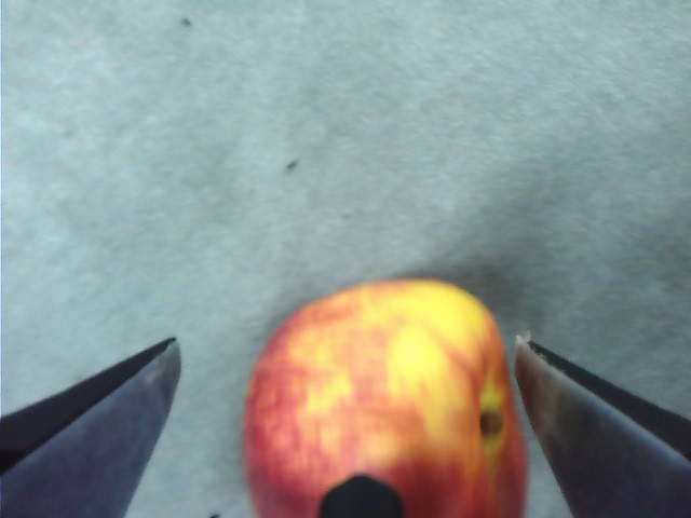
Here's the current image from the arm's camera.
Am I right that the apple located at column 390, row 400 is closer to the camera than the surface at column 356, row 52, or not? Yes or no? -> yes
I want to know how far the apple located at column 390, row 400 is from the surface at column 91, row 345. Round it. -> 12 centimetres
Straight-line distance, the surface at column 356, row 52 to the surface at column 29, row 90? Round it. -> 12 centimetres
